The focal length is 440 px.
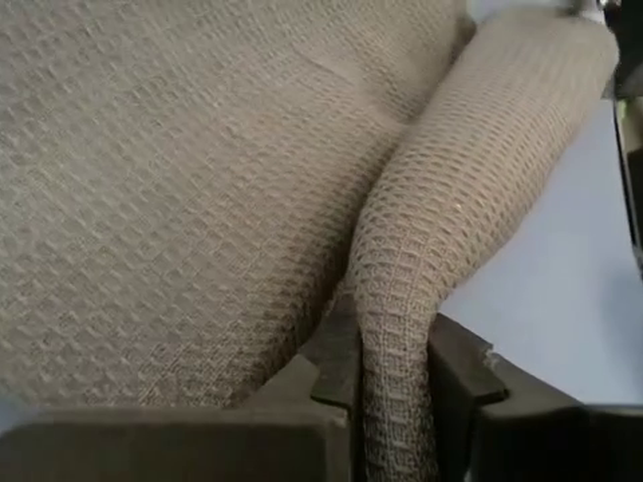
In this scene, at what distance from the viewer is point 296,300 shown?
11.8 cm

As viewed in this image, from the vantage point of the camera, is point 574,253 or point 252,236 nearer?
point 252,236

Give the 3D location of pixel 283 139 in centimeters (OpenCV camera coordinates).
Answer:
(-1.2, -3.2, 13.7)

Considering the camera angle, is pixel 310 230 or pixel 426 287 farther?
pixel 310 230

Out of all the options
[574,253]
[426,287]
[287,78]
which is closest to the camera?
[426,287]

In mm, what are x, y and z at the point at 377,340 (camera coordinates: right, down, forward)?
(11, 19, 83)

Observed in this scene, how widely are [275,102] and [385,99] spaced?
0.161 ft

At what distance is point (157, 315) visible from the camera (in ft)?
0.33

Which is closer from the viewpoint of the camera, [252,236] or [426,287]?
[426,287]

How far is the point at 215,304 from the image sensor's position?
0.11 meters

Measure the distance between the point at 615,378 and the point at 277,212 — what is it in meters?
0.20

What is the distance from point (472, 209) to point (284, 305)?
0.05 meters

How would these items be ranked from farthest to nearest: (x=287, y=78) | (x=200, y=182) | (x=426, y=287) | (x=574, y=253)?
(x=574, y=253)
(x=287, y=78)
(x=200, y=182)
(x=426, y=287)

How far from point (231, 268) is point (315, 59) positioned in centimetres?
8.8

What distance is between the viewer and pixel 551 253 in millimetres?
215

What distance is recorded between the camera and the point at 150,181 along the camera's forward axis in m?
0.11

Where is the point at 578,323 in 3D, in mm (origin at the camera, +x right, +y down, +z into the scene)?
(127, 41, 209)

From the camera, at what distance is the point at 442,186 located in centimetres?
10.0

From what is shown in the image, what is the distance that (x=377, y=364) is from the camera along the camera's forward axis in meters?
0.08

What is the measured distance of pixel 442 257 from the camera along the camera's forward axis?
0.09 meters

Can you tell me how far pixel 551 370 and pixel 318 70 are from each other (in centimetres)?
15.8

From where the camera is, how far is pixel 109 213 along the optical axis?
10.4 centimetres

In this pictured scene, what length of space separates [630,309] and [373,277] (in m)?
0.23
